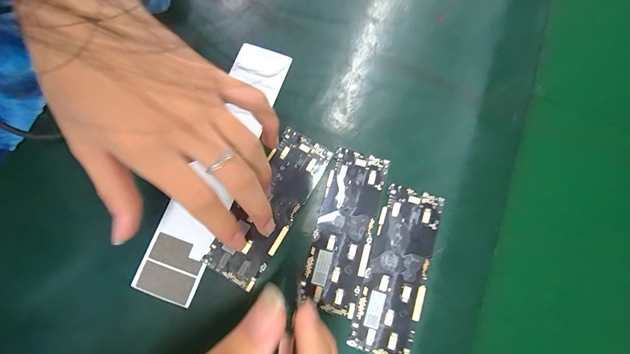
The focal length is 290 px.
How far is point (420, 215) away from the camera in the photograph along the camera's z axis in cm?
22.7

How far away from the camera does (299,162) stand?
23.6cm

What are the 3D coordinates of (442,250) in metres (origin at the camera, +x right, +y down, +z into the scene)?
(0.098, 0.057, 0.220)

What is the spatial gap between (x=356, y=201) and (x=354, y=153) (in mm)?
40

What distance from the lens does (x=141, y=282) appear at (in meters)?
0.213

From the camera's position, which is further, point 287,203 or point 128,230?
point 287,203

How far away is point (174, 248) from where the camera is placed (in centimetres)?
22.0

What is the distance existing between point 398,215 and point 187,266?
0.167 metres

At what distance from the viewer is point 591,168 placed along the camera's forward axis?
468mm

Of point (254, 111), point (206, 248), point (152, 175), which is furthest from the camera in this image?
point (206, 248)

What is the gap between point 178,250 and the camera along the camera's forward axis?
22.0 centimetres

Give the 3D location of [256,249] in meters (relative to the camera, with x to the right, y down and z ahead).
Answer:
(-0.044, 0.055, 0.219)

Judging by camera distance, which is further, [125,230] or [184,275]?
[184,275]

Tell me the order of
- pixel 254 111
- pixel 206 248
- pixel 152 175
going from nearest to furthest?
pixel 152 175, pixel 254 111, pixel 206 248

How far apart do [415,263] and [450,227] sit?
0.130 feet

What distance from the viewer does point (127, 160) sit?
159mm

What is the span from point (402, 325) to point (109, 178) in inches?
8.67

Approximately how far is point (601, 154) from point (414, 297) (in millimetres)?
453

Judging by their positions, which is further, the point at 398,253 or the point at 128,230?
the point at 398,253

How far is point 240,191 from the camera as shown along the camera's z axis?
0.189 meters

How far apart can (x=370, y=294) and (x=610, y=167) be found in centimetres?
49.1

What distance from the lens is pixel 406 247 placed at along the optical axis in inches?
8.75

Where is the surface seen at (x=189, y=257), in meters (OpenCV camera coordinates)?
(-0.096, 0.061, 0.218)
